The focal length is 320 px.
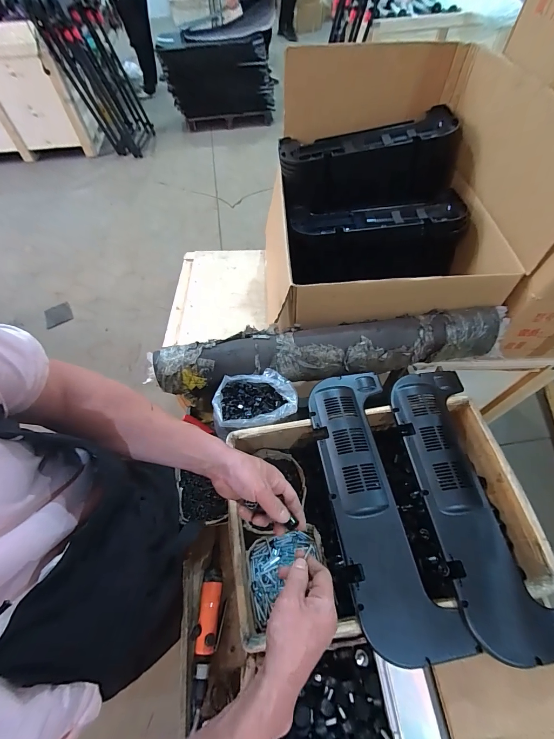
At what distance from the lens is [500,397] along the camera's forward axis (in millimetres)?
1174

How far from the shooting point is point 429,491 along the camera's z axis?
1.864 ft

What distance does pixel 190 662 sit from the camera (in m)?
0.619

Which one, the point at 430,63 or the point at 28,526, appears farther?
the point at 430,63

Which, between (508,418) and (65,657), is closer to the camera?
(65,657)

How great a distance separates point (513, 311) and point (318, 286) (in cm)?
48.9

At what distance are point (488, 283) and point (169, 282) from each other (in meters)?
1.848

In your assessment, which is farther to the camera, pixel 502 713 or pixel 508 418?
pixel 508 418

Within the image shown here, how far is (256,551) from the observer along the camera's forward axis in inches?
25.17

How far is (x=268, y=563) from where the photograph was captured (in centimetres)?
63.0

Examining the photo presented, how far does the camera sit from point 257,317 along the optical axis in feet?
3.518

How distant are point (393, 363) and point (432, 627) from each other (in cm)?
49.1

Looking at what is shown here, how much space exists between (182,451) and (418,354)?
1.902ft

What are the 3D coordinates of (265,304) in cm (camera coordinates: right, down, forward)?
(-3.8, -22.1, 109.1)

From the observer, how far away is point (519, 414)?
5.330 ft

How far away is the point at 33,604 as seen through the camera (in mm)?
239

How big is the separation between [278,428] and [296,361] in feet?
0.559

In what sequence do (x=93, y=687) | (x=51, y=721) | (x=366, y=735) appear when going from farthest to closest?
(x=366, y=735) → (x=93, y=687) → (x=51, y=721)

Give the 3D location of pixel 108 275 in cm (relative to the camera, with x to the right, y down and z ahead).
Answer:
(-118.8, -66.3, 226.0)

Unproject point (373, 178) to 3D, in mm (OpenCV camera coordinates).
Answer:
(289, -573, 964)

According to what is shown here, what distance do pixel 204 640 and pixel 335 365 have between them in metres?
0.614

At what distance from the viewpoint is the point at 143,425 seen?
0.458 meters

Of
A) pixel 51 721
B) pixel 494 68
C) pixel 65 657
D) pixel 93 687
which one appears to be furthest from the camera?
pixel 494 68
